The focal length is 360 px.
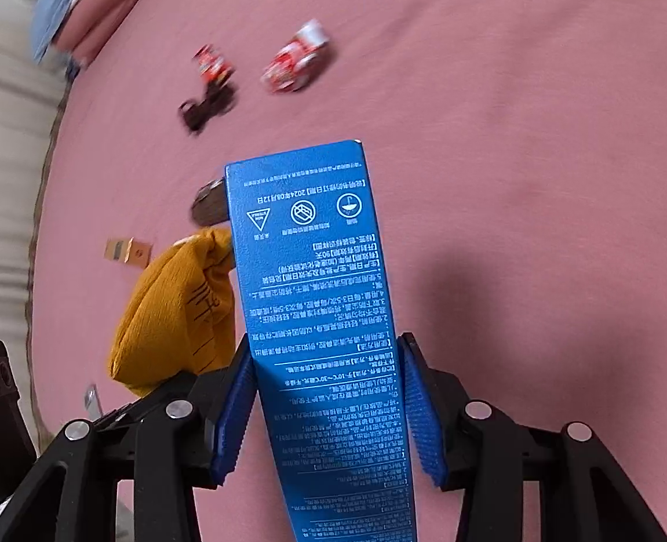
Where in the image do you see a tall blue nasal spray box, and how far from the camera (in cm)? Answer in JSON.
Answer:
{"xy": [317, 328], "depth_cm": 10.6}

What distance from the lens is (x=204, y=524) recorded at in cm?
37.4

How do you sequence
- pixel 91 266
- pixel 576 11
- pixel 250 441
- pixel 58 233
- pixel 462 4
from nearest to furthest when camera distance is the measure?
pixel 576 11 < pixel 462 4 < pixel 250 441 < pixel 91 266 < pixel 58 233

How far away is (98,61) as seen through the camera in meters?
1.06

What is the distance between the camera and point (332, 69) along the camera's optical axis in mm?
336

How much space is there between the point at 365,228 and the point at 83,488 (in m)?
0.10

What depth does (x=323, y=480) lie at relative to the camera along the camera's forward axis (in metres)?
0.11

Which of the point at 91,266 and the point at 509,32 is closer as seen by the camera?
the point at 509,32

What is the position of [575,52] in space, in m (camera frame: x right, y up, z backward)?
(0.203, 0.177, -0.202)

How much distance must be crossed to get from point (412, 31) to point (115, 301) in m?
0.62

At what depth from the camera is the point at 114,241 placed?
0.50 m

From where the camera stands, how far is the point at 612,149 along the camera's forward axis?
189 mm

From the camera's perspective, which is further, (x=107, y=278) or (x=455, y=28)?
(x=107, y=278)

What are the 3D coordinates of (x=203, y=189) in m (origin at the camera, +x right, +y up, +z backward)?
(-0.160, 0.099, -0.407)

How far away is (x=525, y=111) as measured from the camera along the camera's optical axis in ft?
0.75

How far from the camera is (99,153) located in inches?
28.68

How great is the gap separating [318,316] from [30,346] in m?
1.98

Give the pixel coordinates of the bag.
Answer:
(172, 322)
